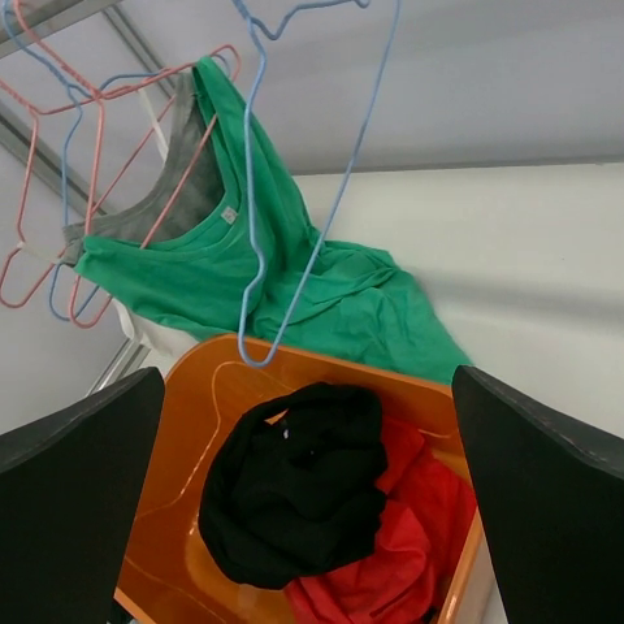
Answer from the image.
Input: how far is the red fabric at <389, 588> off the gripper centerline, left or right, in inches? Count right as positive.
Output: 2.6
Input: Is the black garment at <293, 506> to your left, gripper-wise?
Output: yes
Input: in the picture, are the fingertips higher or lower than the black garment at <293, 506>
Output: higher
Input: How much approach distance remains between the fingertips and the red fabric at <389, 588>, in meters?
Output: 0.010
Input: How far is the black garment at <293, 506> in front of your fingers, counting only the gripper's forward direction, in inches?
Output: 2.1
